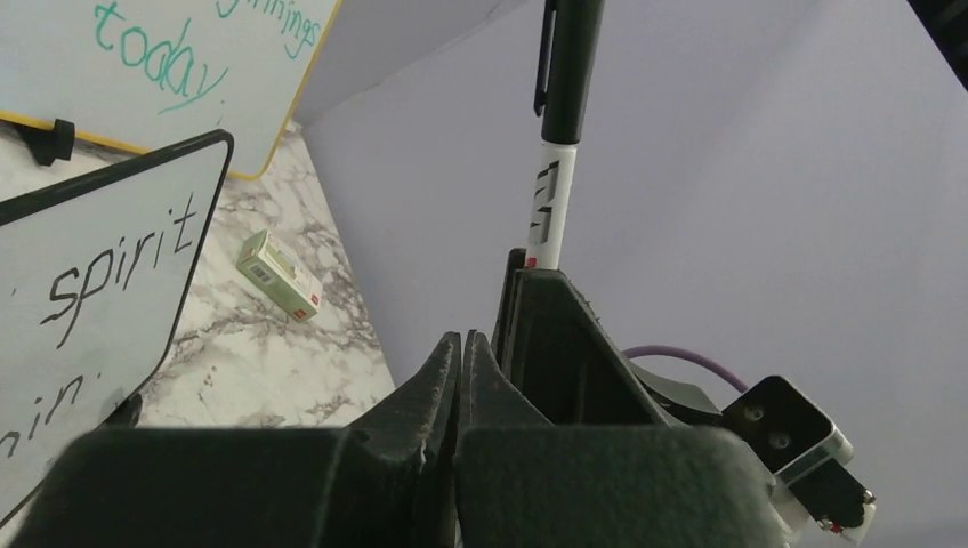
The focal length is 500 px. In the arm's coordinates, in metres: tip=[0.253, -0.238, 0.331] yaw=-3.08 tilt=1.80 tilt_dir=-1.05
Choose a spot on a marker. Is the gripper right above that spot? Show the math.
Marker: pixel (559, 31)
Going straight down, the gripper lands at: (464, 342)
Offset right in the picture ≈ -0.064 m, ignoring height (the point only appears right of the landing spot because of the viewpoint)
Offset up in the picture ≈ 0.004 m
Picture right, in the arm's axes = (cos(yaw), sin(yaw)) = (cos(-3.08), sin(-3.08)) = (-0.998, -0.062)
Picture up, in the arm's axes = (-sin(yaw), cos(yaw)) = (0.062, -0.998)
Move = offset right · picture right + offset up · picture up = -0.064 · (-0.998, -0.062) + 0.004 · (0.062, -0.998) = (0.064, 0.000) m
New position = tip + move = (0.253, -0.238) + (0.064, 0.000) = (0.317, -0.238) m
Distance to move = √(0.064² + 0.000²) = 0.064 m
Lined up (within 0.02 m)? 0.064 ≥ 0.02, so no
